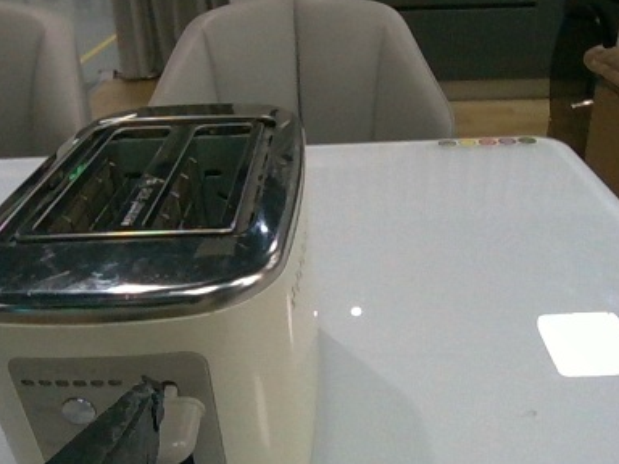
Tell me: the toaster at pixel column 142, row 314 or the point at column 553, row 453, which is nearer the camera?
the toaster at pixel column 142, row 314
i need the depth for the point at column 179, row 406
approx. 278 millimeters
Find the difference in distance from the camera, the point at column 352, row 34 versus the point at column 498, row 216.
approx. 351 millimeters
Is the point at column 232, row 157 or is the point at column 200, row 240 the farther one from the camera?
the point at column 232, row 157
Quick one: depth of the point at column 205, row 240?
approx. 286 millimeters
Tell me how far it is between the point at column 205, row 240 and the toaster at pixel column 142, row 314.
approx. 45 millimeters
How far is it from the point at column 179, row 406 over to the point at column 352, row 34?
approx. 875 millimeters
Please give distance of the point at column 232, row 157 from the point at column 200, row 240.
approx. 161 millimeters
